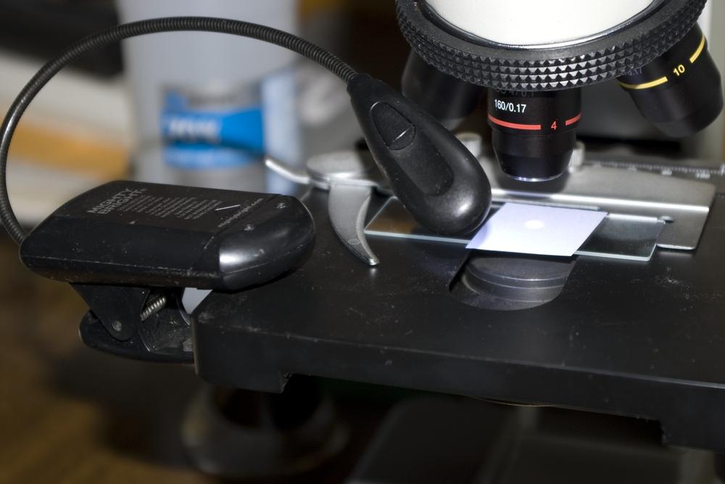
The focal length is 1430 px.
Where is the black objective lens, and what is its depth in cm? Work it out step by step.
Pixel: (534, 131)
Endpoints: (515, 178), (550, 91)
Size in the image = sqrt((550 - 515)^2 + (178 - 91)^2) = 94 px
Physical size ≈ 2.3 cm
Depth = focal length * physical size / size in the image = 1430 * 2.3 / 94 = 35.0 cm
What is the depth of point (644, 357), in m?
0.315
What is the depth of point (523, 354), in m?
0.317
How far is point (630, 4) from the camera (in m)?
0.321
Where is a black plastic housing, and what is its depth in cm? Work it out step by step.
Pixel: (170, 238)
Endpoints: (25, 240), (314, 231)
Size in the image = sqrt((314 - 25)^2 + (240 - 231)^2) = 289 px
Physical size ≈ 6.8 cm
Depth = focal length * physical size / size in the image = 1430 * 6.8 / 289 = 33.6 cm
